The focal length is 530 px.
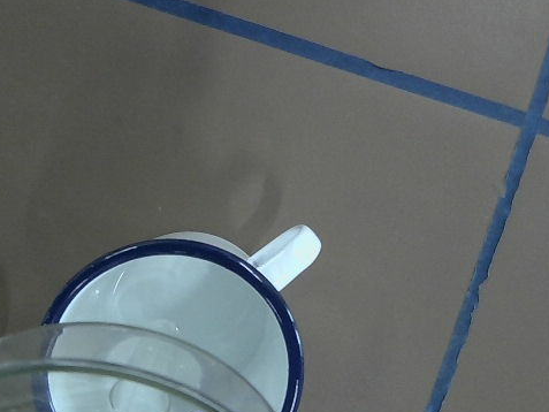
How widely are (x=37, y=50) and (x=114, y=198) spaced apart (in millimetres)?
94

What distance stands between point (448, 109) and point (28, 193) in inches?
9.89

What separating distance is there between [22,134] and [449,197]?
253mm

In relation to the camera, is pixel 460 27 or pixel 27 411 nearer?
pixel 27 411

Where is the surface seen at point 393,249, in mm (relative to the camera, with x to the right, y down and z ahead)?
(71, 26, 323)

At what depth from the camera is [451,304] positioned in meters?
0.328

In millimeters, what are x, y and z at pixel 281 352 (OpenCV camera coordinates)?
(3, 62, 226)

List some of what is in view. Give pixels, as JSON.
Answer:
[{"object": "funnel", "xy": [137, 398]}, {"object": "cup", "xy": [200, 291]}]

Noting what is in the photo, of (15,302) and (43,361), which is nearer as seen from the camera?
(43,361)

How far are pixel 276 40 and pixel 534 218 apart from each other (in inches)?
7.38

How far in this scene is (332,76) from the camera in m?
0.315

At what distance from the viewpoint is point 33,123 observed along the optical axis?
30.5cm

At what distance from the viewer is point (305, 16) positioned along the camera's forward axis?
312 millimetres

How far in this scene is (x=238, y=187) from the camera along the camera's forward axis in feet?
1.032

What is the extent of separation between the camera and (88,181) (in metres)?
0.309

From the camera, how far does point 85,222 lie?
1.017 feet

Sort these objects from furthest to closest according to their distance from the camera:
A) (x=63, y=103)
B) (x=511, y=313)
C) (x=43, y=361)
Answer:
1. (x=511, y=313)
2. (x=63, y=103)
3. (x=43, y=361)

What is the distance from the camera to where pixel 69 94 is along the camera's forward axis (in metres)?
0.305
